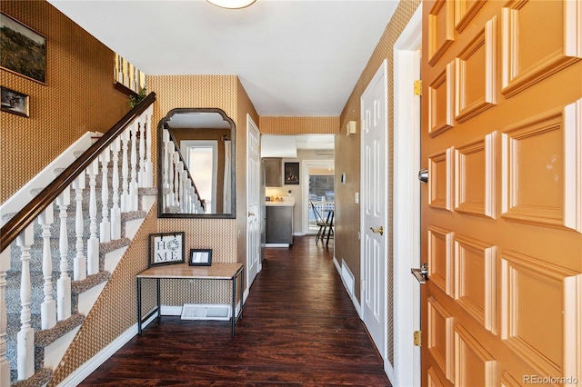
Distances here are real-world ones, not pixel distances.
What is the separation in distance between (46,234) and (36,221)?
0.77 meters

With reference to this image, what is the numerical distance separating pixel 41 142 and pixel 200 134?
1346 millimetres

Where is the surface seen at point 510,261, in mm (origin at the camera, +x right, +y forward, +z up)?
(483, 598, -149)

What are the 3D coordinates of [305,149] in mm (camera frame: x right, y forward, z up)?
(395, 7621, 1237)

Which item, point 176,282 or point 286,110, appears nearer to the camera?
point 176,282

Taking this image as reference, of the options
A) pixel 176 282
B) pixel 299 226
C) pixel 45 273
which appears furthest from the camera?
pixel 299 226

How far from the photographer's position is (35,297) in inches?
69.0

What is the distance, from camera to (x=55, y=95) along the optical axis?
252cm

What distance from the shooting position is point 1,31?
2.06 metres

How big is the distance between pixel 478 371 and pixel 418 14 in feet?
5.00

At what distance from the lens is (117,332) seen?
2.19m

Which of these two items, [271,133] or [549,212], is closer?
[549,212]

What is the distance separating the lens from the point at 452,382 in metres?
0.83

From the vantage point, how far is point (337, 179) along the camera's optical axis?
440cm

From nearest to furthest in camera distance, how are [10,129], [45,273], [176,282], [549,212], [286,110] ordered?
1. [549,212]
2. [45,273]
3. [10,129]
4. [176,282]
5. [286,110]

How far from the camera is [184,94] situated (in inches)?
108

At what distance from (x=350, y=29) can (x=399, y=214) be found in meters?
1.33

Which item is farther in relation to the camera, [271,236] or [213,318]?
[271,236]

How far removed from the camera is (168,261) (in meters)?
2.67

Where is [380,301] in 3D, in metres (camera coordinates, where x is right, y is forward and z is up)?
(0.67, 2.04, -0.81)

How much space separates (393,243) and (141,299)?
2231 mm

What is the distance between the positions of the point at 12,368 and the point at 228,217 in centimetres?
170

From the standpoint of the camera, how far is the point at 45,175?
7.95 feet
